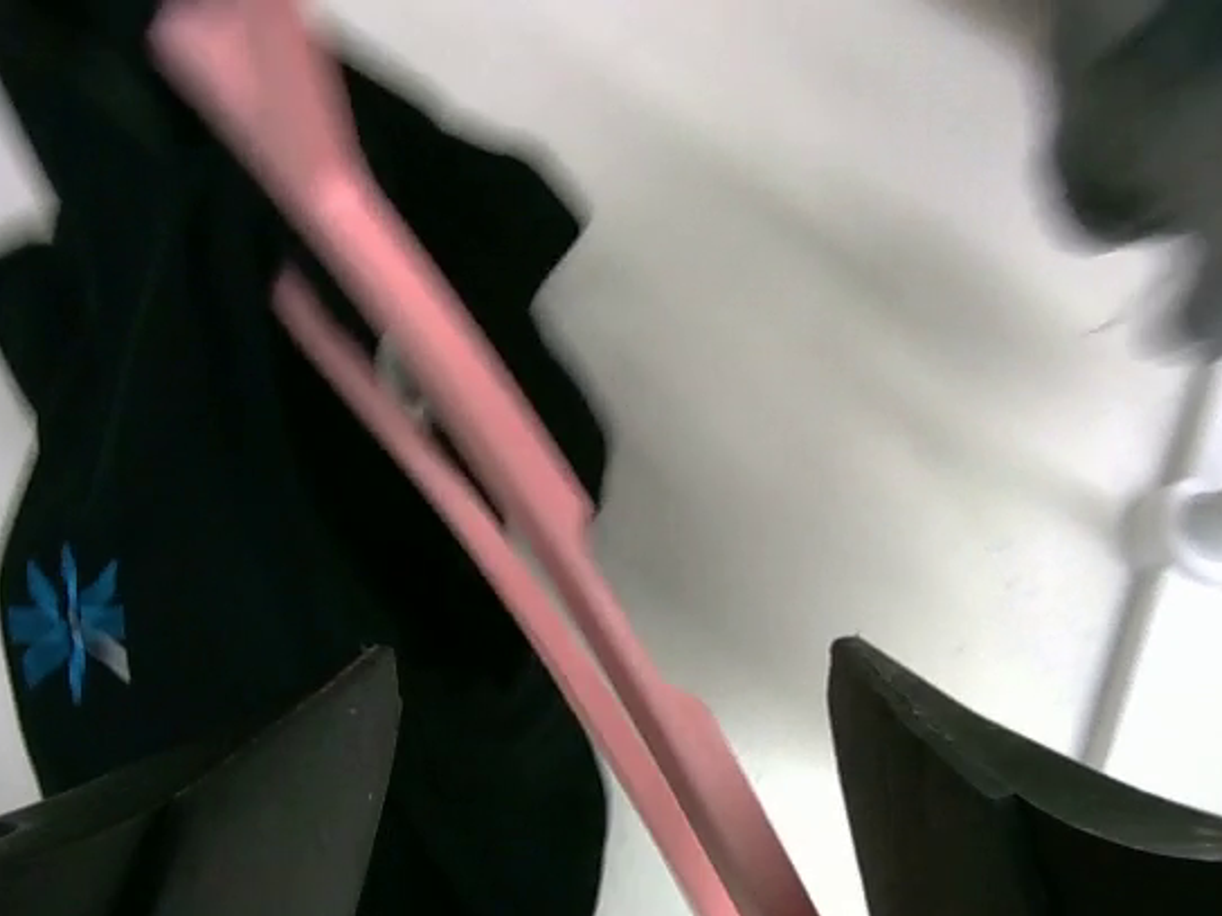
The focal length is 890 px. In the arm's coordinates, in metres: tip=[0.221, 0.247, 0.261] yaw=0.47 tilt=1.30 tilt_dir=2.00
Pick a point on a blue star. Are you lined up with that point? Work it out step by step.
Blue star: pixel (70, 629)
Where the gripper would land if lowered straight down: (565, 829)
Offset right in the picture ≈ -0.195 m
Offset up in the picture ≈ 0.072 m
Picture right, in the arm's axes = (cos(yaw), sin(yaw)) = (cos(0.47), sin(0.47)) = (0.892, 0.453)
Picture up, in the arm's axes = (-sin(yaw), cos(yaw)) = (-0.453, 0.892)
Move = offset right × picture right + offset up × picture up = -0.195 × (0.892, 0.453) + 0.072 × (-0.453, 0.892) = (-0.207, -0.024) m
New position = tip + move = (0.221, 0.247) + (-0.207, -0.024) = (0.014, 0.223) m
Length of the move = √((-0.207)² + (-0.024)²) = 0.208 m
Lined up (within 0.02 m)? 0.208 ≥ 0.02, so no
